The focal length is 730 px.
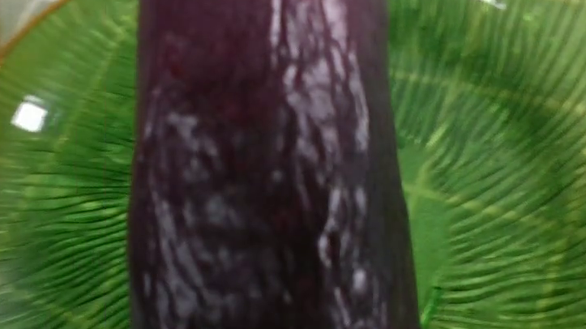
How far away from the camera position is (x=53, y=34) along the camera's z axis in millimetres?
268

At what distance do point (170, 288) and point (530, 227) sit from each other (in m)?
0.164

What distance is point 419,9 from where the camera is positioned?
252mm

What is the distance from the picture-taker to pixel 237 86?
0.091 m

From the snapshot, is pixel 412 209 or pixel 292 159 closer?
pixel 292 159

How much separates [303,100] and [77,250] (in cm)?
19.7

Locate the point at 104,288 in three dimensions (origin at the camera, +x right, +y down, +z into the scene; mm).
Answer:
(-68, 44, 260)

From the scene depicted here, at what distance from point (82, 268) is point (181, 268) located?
0.186 metres

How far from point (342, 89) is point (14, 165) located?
0.675 feet

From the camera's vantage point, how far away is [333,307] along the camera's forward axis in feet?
0.292

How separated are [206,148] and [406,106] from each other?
0.568 feet

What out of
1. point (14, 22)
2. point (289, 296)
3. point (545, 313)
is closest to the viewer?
point (289, 296)

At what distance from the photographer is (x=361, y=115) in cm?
9.4

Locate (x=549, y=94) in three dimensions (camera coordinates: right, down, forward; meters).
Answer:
(0.080, -0.022, 0.236)

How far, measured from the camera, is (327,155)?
91 millimetres

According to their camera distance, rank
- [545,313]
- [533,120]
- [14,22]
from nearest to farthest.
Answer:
[545,313] → [533,120] → [14,22]

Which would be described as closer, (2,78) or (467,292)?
(467,292)

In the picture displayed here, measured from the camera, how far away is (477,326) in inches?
8.75

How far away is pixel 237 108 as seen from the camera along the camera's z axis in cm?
9.1

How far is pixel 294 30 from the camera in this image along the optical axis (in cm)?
9.2

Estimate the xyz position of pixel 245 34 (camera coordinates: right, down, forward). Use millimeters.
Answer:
(-6, -16, 92)
